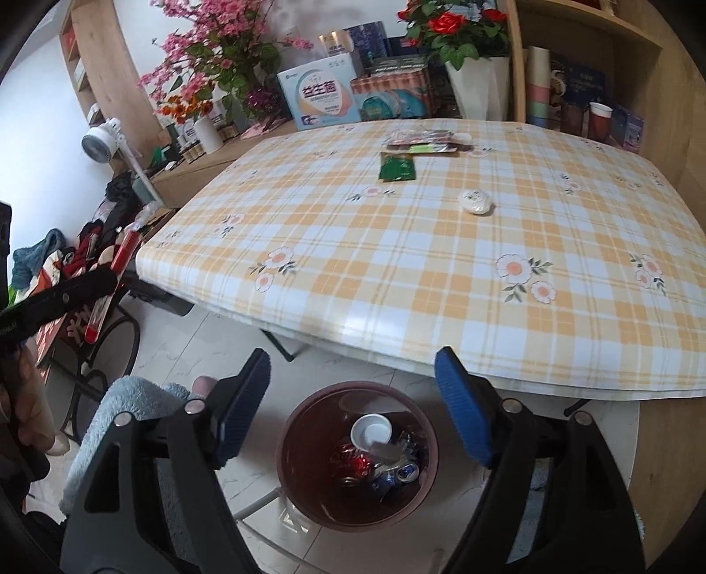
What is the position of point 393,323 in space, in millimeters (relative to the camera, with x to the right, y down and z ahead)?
(35, 36, 238)

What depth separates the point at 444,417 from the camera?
592 mm

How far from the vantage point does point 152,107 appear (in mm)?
1279

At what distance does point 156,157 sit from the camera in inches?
52.87

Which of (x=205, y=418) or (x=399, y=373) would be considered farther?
(x=399, y=373)

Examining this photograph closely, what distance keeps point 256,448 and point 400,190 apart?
2.461 ft

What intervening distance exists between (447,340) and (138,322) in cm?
158.1

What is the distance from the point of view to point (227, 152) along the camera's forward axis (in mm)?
997

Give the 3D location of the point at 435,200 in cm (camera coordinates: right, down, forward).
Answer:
(10.7, -10.8, 33.4)

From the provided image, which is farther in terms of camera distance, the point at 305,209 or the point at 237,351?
the point at 237,351

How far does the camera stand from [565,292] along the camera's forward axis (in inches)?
7.97

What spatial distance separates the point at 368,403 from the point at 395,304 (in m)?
0.330

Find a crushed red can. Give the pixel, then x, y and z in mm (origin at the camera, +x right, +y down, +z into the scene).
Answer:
(353, 461), at (0, 388, 500)

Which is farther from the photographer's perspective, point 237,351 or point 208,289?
point 237,351

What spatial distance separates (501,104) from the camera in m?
0.495

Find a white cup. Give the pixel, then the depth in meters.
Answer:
(370, 430), 0.524 meters

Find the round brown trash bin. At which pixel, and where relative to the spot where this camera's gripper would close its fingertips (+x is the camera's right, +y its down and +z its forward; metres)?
[292,477], offset (-0.106, 0.294, 0.240)

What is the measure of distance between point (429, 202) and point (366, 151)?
23.2 cm

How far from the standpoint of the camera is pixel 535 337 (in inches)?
7.39

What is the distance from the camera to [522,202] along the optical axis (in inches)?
11.68
